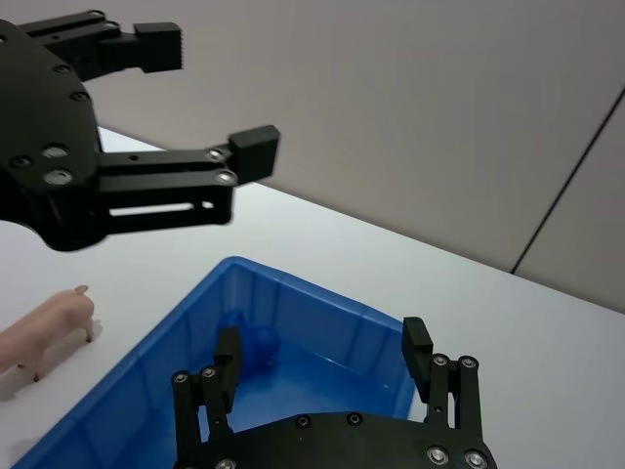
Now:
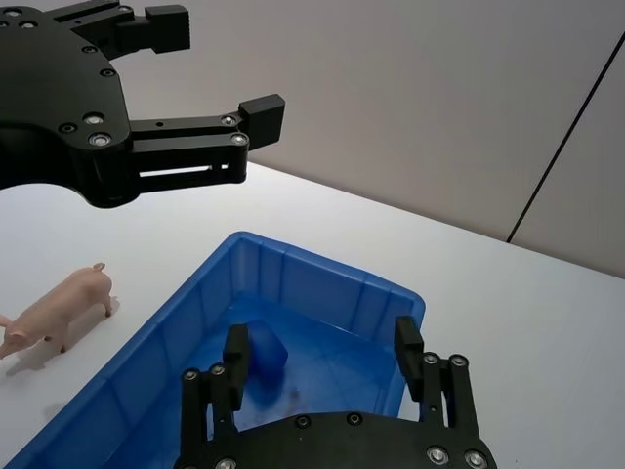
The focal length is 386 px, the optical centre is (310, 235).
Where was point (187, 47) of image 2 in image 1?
[180, 67]
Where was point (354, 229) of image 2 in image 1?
[353, 255]
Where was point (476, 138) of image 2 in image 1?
[481, 166]
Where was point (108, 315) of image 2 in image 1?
[89, 340]
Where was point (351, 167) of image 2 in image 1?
[352, 191]
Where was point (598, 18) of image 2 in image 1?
[608, 50]
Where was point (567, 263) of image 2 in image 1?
[574, 298]
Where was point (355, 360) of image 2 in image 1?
[351, 398]
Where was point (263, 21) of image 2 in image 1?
[267, 42]
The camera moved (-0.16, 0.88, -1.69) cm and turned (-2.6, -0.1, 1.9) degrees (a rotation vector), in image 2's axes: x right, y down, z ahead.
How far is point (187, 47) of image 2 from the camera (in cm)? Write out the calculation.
Same point in image 1: (180, 67)
Lens distortion: small
Corrected for the turn = (180, 67) rotated by (2.6, 0.1, -1.9) degrees = (172, 50)
Parallax in x = 172 - 187 = -15 px
Pixels from centre = 172 - 310 = -138 px
Depth = (focal length * move right - pixels from centre * move ahead) / parallax = (386 * (-0.16) - (-138) * (-1.69)) / (-15) = (-61.76 - 233.22) / (-15) = -294.98 / (-15) = 19.7 cm
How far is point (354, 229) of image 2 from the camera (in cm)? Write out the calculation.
Same point in image 1: (353, 255)
Lens distortion: small
Corrected for the turn = (353, 255) rotated by (2.6, 0.1, -1.9) degrees = (354, 236)
Parallax in y = 236 - 229 = 7 px, too small to triangulate
Estimated depth ~ 49.9 cm
